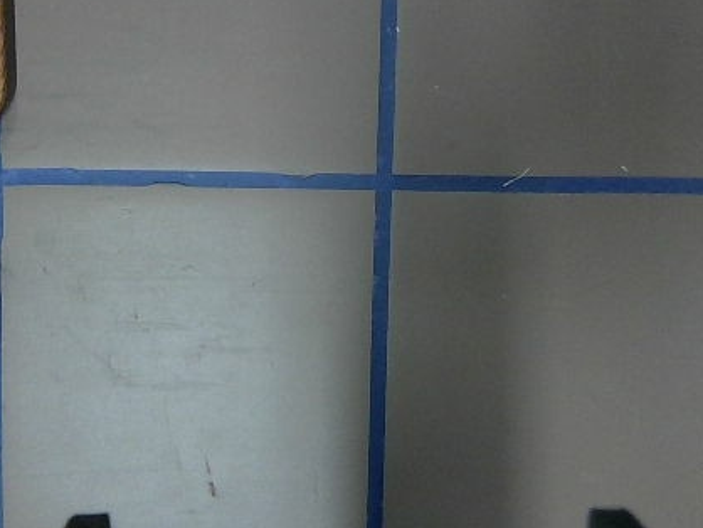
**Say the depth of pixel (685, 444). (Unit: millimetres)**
502 mm

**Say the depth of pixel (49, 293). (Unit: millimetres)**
473 mm

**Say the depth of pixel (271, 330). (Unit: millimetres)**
483 mm

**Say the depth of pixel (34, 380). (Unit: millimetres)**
477 mm

